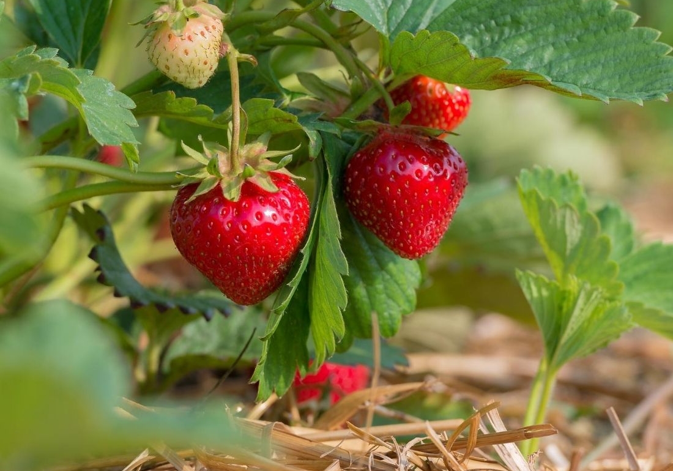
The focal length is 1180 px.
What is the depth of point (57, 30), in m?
0.329
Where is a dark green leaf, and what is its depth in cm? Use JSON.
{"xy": [327, 263], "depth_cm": 28.7}
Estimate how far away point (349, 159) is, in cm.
31.7
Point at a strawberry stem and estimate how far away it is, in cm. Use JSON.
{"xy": [235, 107], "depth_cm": 28.2}
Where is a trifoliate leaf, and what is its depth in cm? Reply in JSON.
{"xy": [566, 229], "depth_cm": 35.0}
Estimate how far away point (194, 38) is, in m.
0.280
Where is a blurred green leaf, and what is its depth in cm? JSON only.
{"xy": [130, 282], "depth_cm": 33.5}
